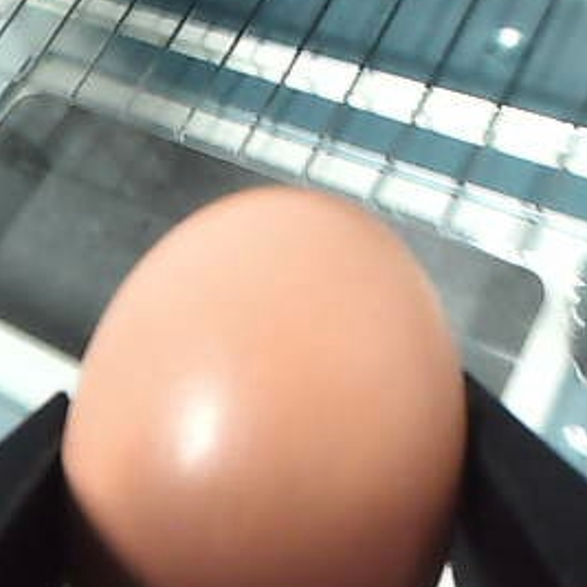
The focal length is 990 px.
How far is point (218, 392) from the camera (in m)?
0.091
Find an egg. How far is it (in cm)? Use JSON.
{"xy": [267, 425], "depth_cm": 8.9}
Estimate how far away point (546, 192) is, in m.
0.323
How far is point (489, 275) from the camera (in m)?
0.346
